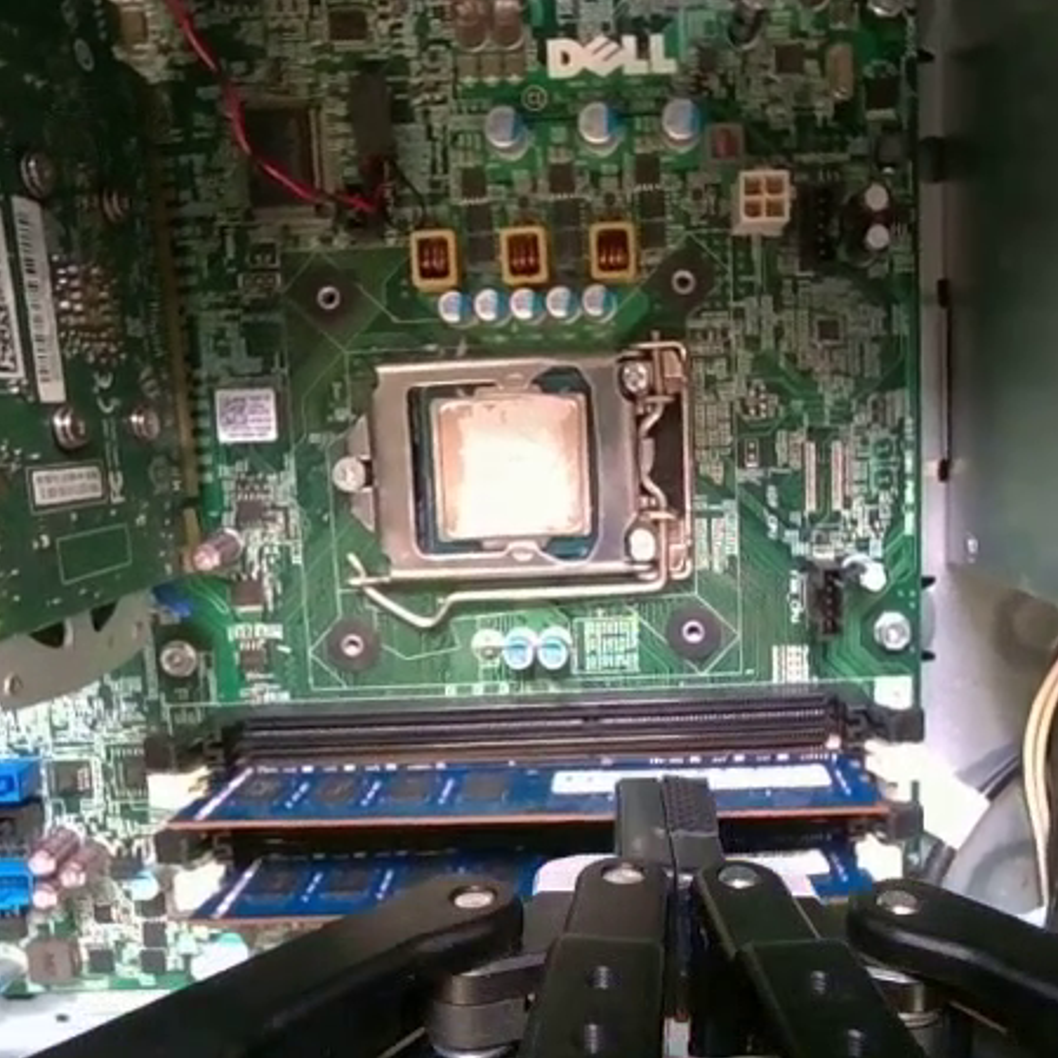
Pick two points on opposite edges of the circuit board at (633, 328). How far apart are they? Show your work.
Physical span ≈ 15.3 cm
Opposite edges: (195, 330), (914, 327)
Span in the image = √((914 - 195)² + (330 - 327)²) = 719 px
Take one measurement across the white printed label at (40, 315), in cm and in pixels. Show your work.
Physical span ≈ 3.2 cm
Opposite edges: (26, 200), (52, 401)
Span in the image = √((52 - 26)² + (401 - 200)²) = 203 px
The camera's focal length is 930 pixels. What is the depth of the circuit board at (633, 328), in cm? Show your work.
Depth = focal length × physical span / span in the image = 930 × 15.3 / 719 = 19.8 cm
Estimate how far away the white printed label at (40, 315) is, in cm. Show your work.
Depth = focal length × physical span / span in the image = 930 × 3.2 / 203 = 14.7 cm
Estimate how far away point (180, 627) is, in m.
0.206
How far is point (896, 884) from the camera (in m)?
0.115
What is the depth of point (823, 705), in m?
0.201
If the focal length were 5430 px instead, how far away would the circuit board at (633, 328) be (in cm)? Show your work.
Depth = focal length × physical span / span in the image = 5430 × 15.3 / 719 = 115.5 cm
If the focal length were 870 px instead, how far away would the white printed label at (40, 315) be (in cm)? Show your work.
Depth = focal length × physical span / span in the image = 870 × 3.2 / 203 = 13.7 cm
